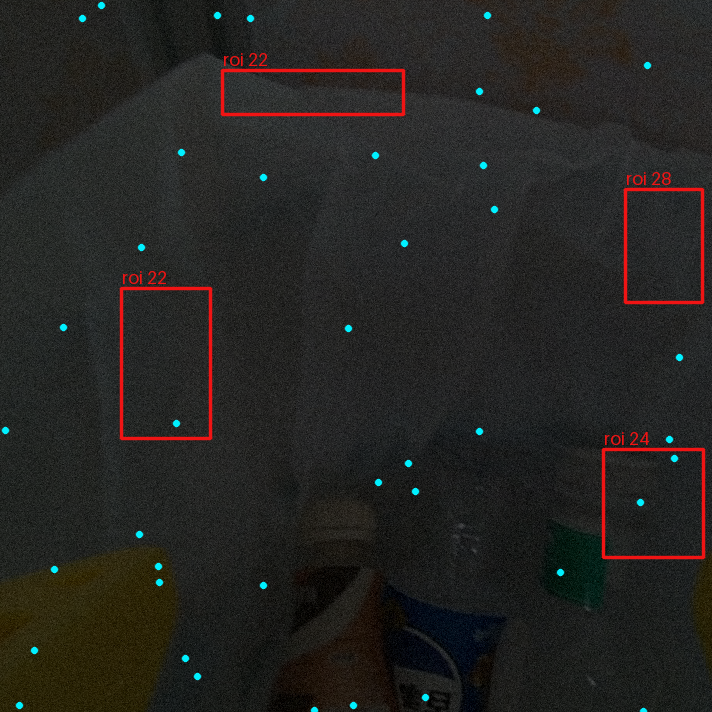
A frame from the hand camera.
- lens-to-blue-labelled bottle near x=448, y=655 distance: 9.9 inches
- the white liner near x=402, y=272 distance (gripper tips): 3.6 inches
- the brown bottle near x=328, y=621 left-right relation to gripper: left
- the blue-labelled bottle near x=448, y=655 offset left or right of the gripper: 0.3 inches right
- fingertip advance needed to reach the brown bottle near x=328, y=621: 3.8 inches
